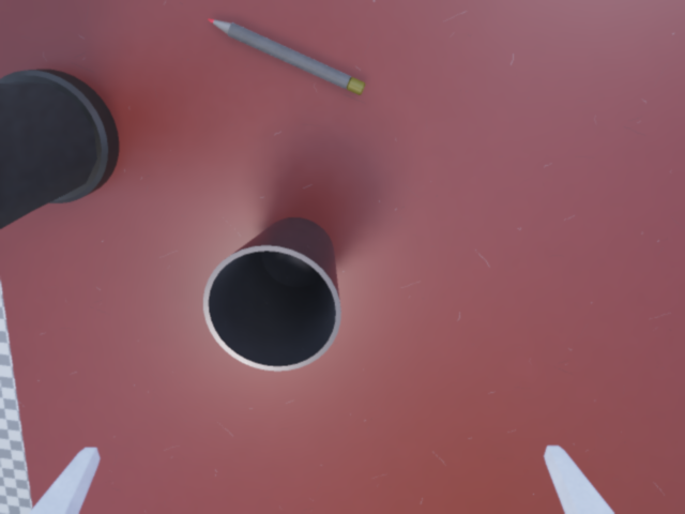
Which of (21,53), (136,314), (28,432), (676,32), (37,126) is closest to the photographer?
(37,126)

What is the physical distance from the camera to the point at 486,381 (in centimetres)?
43.2

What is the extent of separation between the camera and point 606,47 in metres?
0.339

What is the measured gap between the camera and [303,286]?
0.410 meters

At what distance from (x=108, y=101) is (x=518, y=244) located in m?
0.304

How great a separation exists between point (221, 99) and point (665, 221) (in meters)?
0.316

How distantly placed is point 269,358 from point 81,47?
24.1cm

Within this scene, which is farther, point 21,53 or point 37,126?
point 21,53

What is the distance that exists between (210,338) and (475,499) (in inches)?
10.62

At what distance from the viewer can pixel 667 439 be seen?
43.9cm

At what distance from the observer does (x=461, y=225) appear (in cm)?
38.8

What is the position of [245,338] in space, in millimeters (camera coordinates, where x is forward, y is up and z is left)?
(344, -52, 61)

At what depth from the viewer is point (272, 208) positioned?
394 millimetres

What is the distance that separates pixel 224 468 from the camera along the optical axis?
0.485 meters

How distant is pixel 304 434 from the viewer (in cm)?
46.4

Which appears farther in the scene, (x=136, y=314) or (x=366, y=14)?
(x=136, y=314)

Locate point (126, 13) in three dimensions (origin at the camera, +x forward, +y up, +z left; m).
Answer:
(0.353, 0.158, 0.140)

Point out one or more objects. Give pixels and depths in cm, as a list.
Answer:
- cup (276, 297): 39.4 cm
- pen (290, 56): 34.7 cm
